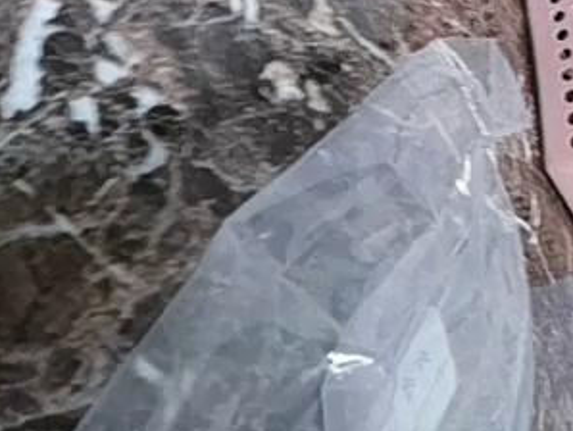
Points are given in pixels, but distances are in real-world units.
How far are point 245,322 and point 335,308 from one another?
0.116ft

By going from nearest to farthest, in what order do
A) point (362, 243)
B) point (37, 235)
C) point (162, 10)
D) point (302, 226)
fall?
point (37, 235), point (162, 10), point (302, 226), point (362, 243)

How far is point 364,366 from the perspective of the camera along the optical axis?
17.5 cm

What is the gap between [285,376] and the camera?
0.148m

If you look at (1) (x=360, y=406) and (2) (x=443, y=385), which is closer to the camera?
(1) (x=360, y=406)

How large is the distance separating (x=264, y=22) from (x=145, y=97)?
5.0 cm

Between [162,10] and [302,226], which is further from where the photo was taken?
[302,226]

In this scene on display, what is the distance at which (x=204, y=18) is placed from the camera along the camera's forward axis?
0.146m

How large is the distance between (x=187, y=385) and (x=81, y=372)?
0.082 feet

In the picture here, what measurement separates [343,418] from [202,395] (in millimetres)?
51

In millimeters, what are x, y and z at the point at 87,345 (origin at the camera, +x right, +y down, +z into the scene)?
(-34, 22, 107)

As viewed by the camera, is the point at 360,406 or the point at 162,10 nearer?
the point at 162,10

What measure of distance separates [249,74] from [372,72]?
0.064 metres

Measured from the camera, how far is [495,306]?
0.263 m

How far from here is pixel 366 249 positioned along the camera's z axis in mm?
184

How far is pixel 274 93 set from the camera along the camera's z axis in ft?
0.531

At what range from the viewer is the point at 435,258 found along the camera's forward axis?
22.0 centimetres

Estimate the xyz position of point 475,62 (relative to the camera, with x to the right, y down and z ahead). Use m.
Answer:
(0.088, -0.070, 0.291)

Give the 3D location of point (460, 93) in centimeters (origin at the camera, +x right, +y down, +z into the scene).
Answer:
(7.2, -5.0, 26.4)

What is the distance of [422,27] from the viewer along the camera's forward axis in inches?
9.85

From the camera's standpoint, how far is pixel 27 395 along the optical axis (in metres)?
0.096

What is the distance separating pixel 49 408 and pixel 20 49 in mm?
62

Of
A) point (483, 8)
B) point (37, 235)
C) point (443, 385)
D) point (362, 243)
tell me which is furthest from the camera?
point (483, 8)
